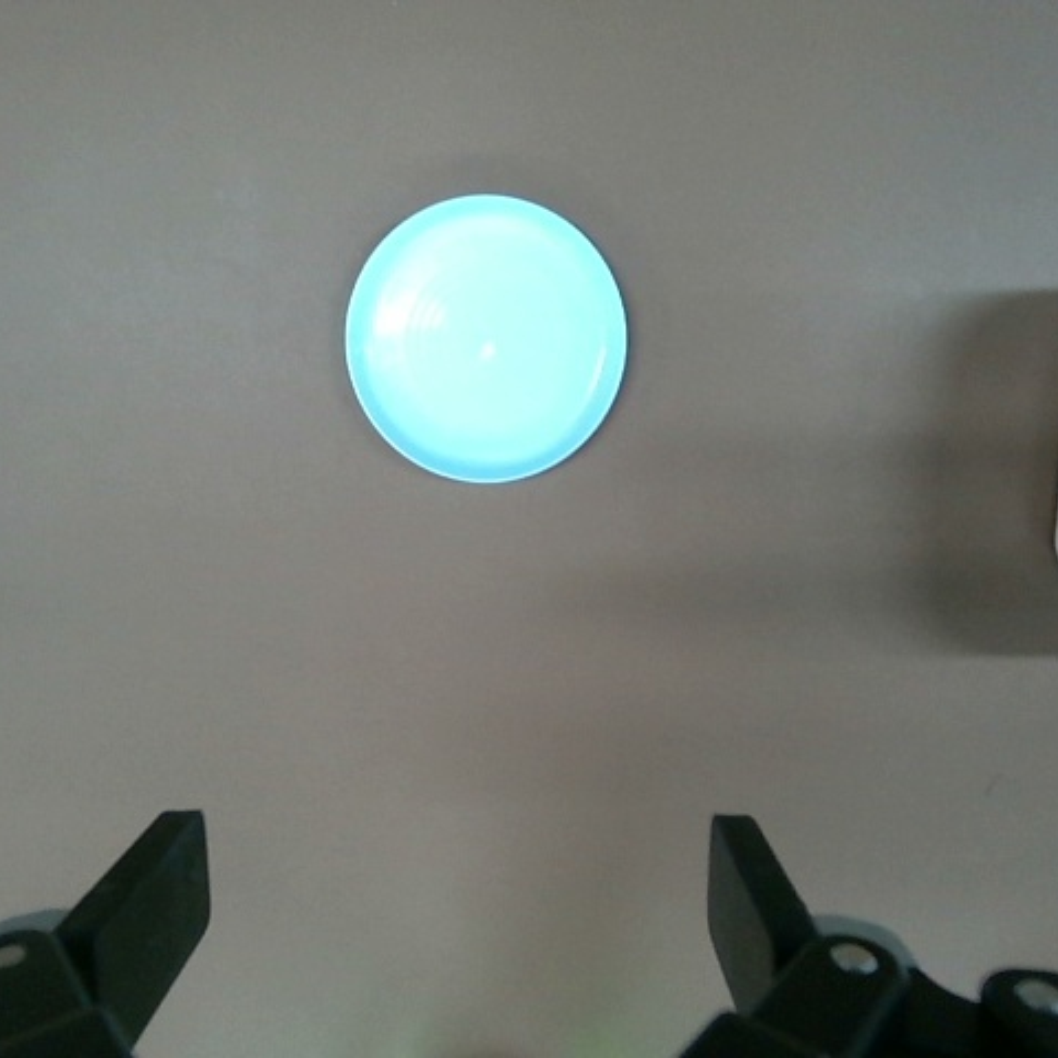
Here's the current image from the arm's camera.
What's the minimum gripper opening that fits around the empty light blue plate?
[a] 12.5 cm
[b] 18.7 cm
b
